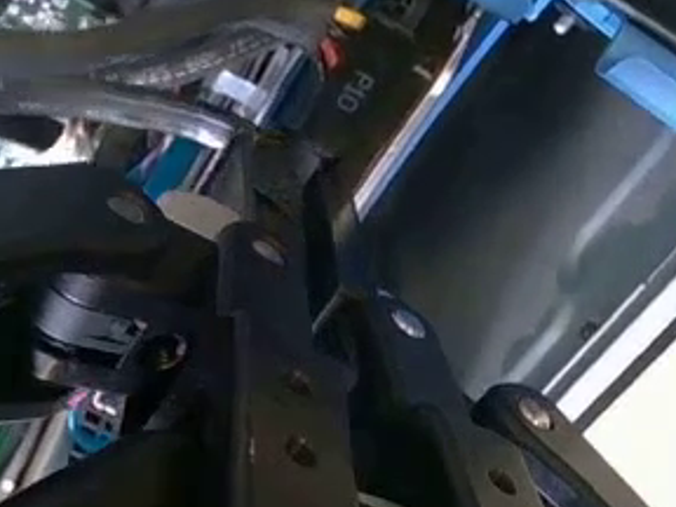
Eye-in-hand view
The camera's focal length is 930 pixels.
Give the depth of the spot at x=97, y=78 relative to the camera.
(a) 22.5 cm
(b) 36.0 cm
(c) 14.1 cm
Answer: c
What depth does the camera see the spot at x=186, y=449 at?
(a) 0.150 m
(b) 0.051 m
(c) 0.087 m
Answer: c
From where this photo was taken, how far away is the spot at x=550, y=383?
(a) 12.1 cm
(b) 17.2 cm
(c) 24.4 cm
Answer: b
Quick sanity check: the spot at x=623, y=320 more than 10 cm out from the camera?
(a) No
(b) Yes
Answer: b
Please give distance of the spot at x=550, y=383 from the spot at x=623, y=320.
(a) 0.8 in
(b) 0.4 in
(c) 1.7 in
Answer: a
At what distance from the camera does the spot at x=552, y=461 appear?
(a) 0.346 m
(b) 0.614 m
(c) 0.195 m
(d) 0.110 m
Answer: d
